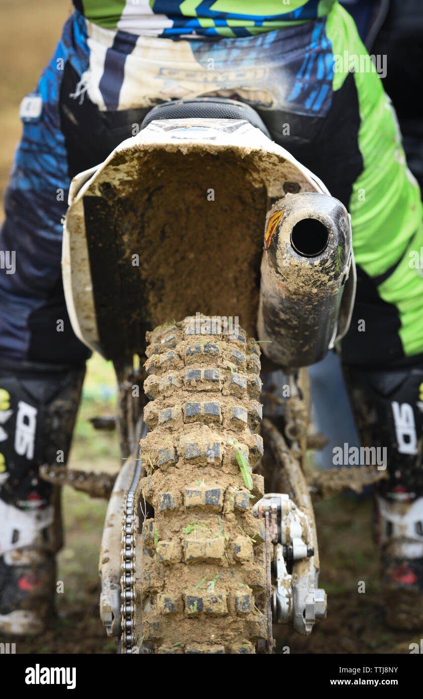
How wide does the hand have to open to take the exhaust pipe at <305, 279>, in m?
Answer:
0.10 m
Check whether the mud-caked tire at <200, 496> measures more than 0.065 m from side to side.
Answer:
Yep
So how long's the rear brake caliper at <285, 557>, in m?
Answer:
0.16 m
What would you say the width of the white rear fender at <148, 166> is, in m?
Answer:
0.26 m
